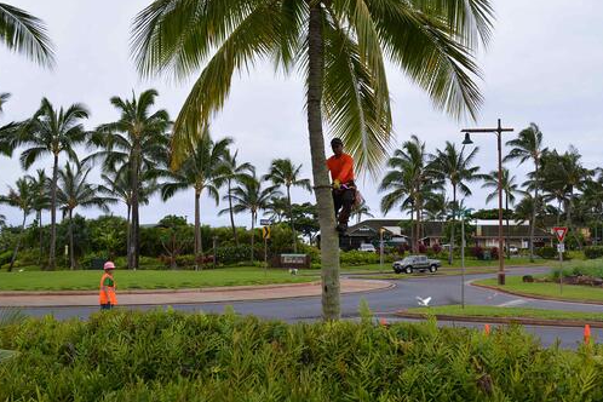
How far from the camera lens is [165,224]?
57.8 metres

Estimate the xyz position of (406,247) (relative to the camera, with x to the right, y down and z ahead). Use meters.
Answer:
(11.75, 5.23, 69.06)

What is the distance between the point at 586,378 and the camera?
3470mm

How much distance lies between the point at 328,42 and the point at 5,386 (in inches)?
237

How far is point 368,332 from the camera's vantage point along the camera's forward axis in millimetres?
4426

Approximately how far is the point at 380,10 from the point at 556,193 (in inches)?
2693

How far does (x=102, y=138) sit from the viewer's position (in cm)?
4328

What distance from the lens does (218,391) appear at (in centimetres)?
328

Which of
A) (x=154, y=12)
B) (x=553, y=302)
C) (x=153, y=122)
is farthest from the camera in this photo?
(x=153, y=122)

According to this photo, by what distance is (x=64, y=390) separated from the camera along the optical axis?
372 cm

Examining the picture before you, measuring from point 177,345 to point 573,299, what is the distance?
71.2ft

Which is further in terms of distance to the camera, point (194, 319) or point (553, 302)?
point (553, 302)

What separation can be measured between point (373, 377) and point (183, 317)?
6.67ft

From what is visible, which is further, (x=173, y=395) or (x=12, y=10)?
(x=12, y=10)

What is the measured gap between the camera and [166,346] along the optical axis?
4442mm

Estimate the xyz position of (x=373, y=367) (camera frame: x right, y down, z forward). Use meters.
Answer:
(0.46, 1.05, 3.90)

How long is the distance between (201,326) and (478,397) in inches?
92.5

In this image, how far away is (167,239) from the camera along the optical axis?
5405 centimetres

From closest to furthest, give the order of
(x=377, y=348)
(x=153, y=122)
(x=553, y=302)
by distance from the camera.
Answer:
1. (x=377, y=348)
2. (x=553, y=302)
3. (x=153, y=122)

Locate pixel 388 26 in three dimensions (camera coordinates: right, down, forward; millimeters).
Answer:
(1047, -2116, 7433)

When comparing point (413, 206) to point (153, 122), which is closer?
point (153, 122)

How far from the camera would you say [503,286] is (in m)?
30.8

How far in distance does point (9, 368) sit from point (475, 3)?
582cm
